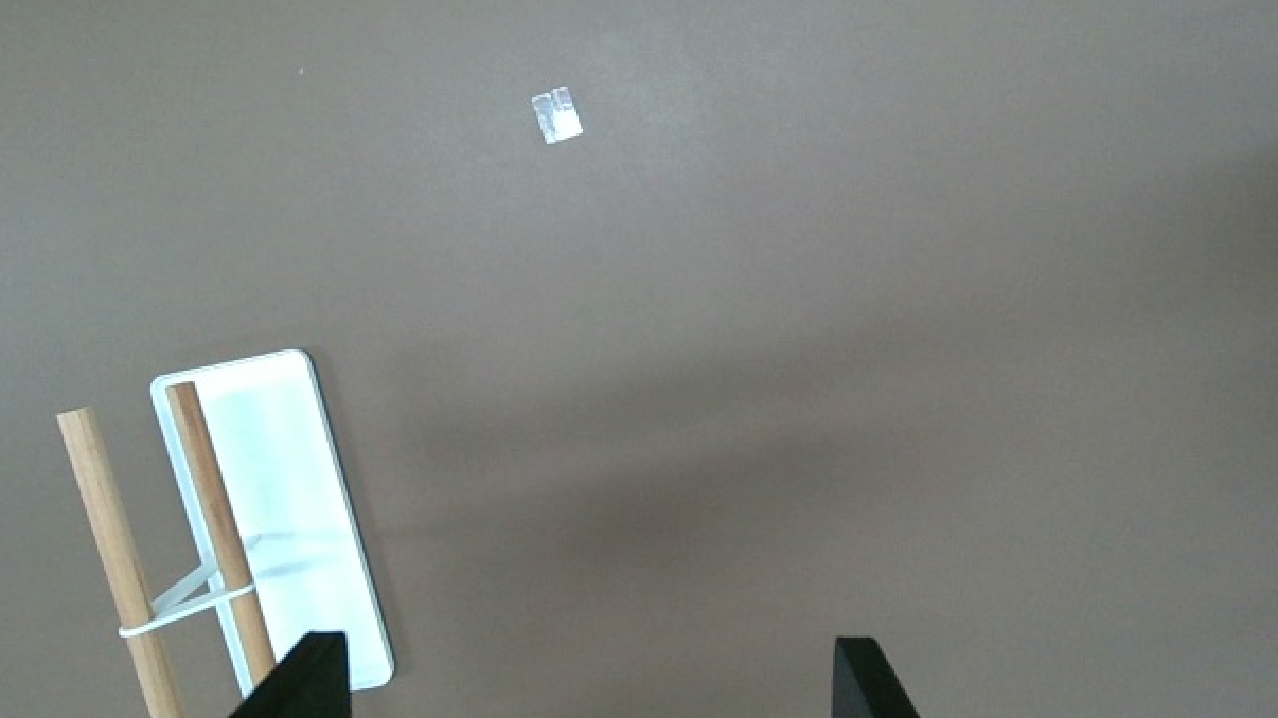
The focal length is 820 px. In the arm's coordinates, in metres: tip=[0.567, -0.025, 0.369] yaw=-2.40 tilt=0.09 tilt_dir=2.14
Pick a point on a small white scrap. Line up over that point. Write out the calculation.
Small white scrap: pixel (558, 119)
Where the gripper would land: (639, 338)
Error right in the image ≈ -0.048 m
Error up in the image ≈ 0.137 m
Image right, in the arm's axes = (cos(yaw), sin(yaw)) = (cos(-2.40), sin(-2.40)) = (-0.737, -0.675)
Image up, in the arm's axes = (-sin(yaw), cos(yaw)) = (0.675, -0.737)
Move = error right · image right + error up · image up = -0.048 · (-0.737, -0.675) + 0.137 · (0.675, -0.737) = (0.128, -0.069) m
New position = tip + move = (0.567, -0.025) + (0.128, -0.069) = (0.695, -0.094) m
Distance to move = √(0.128² + (-0.069)²) = 0.145 m
Lined up to begin with (within 0.02 m)? 0.145 ≥ 0.02, so no
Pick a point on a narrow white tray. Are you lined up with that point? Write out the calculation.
Narrow white tray: pixel (261, 401)
Where the gripper would land: (639, 338)
Error right in the image ≈ -0.247 m
Error up in the image ≈ -0.038 m
Image right, in the arm's axes = (cos(yaw), sin(yaw)) = (cos(-2.40), sin(-2.40)) = (-0.737, -0.675)
Image up, in the arm's axes = (-sin(yaw), cos(yaw)) = (0.675, -0.737)
Move = error right · image right + error up · image up = -0.247 · (-0.737, -0.675) + (-0.038) · (0.675, -0.737) = (0.156, 0.195) m
New position = tip + move = (0.567, -0.025) + (0.156, 0.195) = (0.723, 0.170) m
Distance to move = √(0.156² + 0.195²) = 0.250 m
Lined up (within 0.02 m)? 0.250 ≥ 0.02, so no
